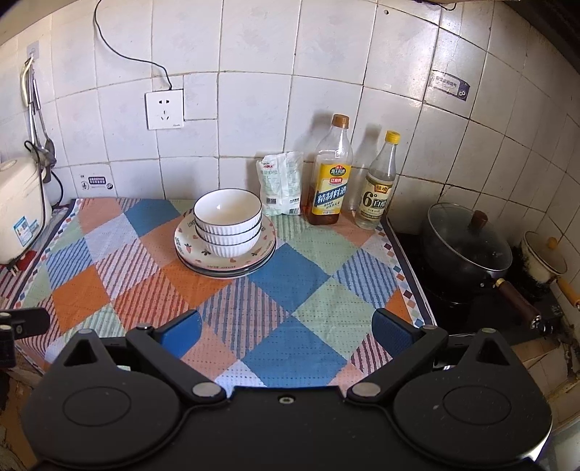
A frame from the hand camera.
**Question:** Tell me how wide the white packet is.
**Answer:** 0.094 metres

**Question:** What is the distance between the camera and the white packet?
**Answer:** 0.591 metres

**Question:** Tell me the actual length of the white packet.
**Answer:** 0.139 metres

